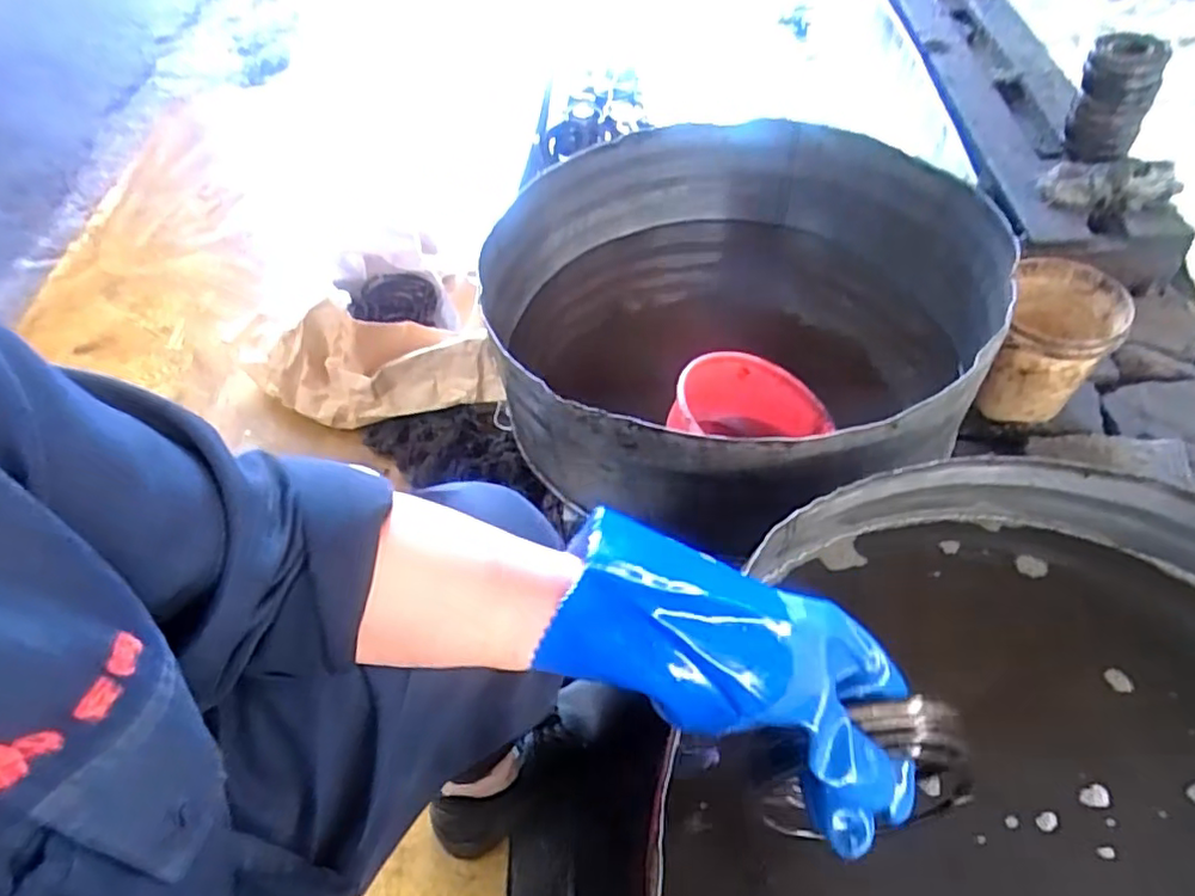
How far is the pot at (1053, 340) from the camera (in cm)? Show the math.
Edge pixels: (1085, 263), (1034, 424)
Real span: about 23.1 cm
Span in the image = sqrt((1085 - 1034)^2 + (424 - 263)^2) = 169 px
Focal length: about 680 px
Distance = focal length * real span / span in the image = 680 * 23.1 / 169 = 92.9 cm
